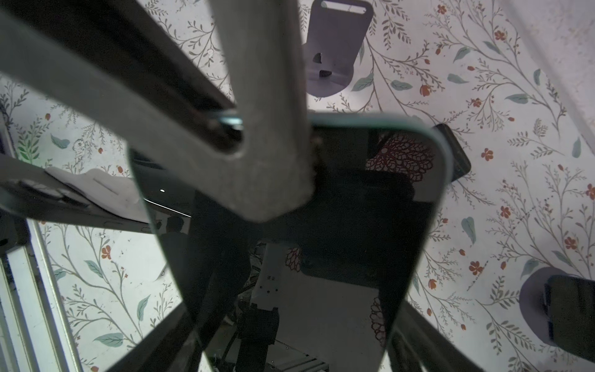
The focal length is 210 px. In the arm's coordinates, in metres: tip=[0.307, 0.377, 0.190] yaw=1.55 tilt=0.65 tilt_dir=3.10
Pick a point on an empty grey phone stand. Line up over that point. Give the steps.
Empty grey phone stand: at (335, 48)
Going straight down, the gripper lands at: (290, 248)
Offset right in the image ≈ 0.047 m
Offset up in the image ≈ 0.206 m
Image right, in the arm's axes = (cos(yaw), sin(yaw)) = (cos(1.55), sin(1.55)) = (0.021, 1.000)
Image up, in the arm's axes = (-sin(yaw), cos(yaw)) = (-1.000, 0.021)
Move = offset right × image right + offset up × image up = 0.047 × (0.021, 1.000) + 0.206 × (-1.000, 0.021) = (-0.205, 0.051) m
Target = tip + move = (0.307, 0.377) + (-0.205, 0.051) = (0.102, 0.428) m
Length of the move = √((-0.205)² + 0.051²) = 0.211 m
Lined up before moving (within 0.02 m)? 0.211 ≥ 0.02, so no
